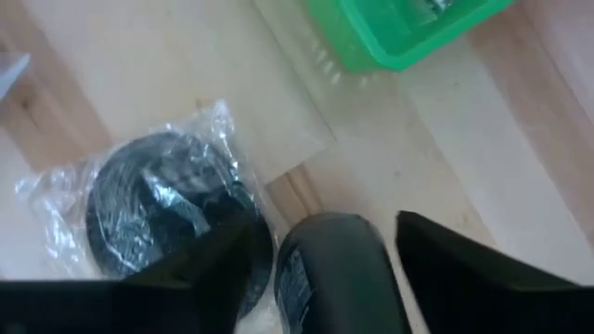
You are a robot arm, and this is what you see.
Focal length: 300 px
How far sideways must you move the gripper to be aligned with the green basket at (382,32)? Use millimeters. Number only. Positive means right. 30
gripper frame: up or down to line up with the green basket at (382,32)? up
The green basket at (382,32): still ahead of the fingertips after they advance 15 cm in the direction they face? Nope.
